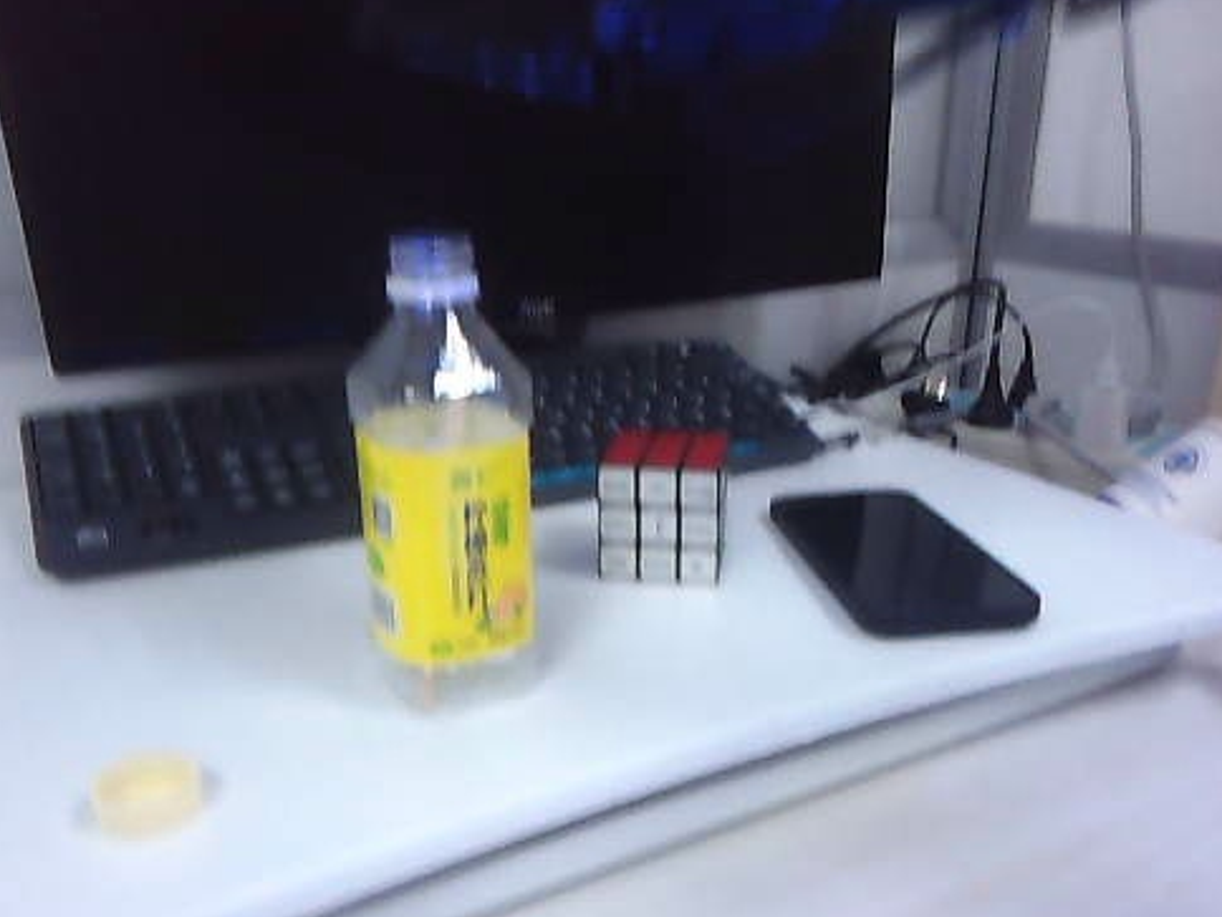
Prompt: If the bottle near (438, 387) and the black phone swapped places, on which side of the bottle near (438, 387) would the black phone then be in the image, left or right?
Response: left

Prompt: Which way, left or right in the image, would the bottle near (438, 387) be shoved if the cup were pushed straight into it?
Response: left

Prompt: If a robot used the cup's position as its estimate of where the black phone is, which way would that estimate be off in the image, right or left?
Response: right

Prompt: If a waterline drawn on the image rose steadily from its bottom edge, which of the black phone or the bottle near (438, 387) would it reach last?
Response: the bottle

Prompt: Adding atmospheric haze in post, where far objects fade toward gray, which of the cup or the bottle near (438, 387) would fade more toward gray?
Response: the cup

